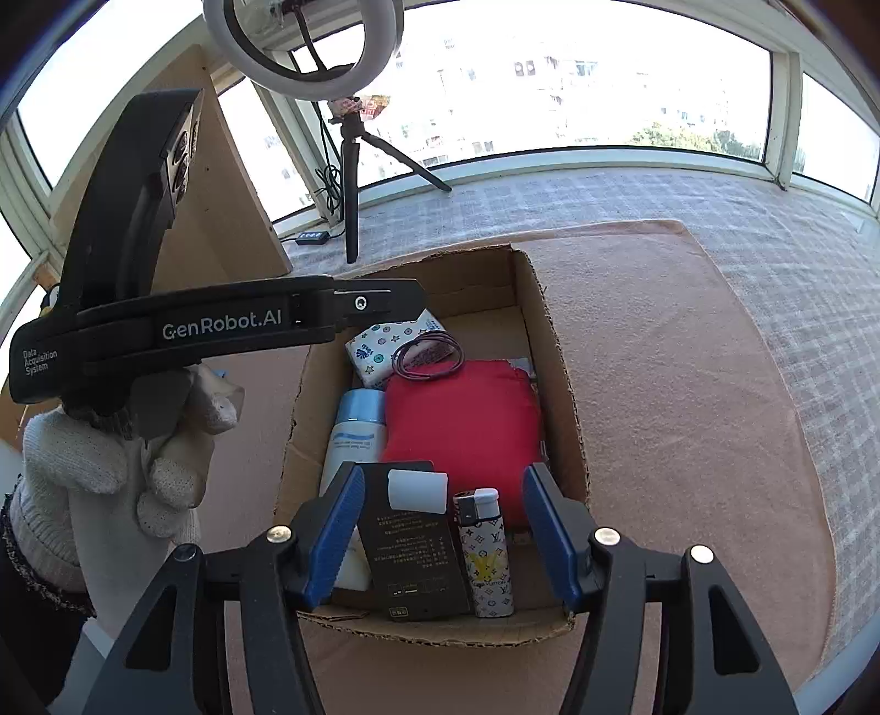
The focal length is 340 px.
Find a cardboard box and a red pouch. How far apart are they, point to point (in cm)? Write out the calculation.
Cardboard box: at (484, 293), depth ≈ 28.8 cm
Red pouch: at (474, 421), depth ≈ 19.7 cm
Gap in the image plane ≈ 10.1 cm
Depth gap = 28.8 − 19.7 = 9.1 cm
Total distance = √(gap in the image plane² + depth gap²) = √(10.1² + 9.1²) = 13.6 cm
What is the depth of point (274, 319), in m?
0.086
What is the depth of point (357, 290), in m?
0.127
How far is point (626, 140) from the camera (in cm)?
40.8
